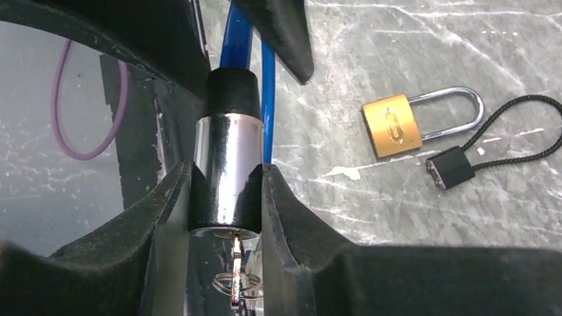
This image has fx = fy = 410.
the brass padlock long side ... 4.5 inches
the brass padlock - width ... 1.8 inches
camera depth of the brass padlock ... 16.3 inches
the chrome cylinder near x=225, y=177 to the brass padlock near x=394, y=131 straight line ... 12.7 inches
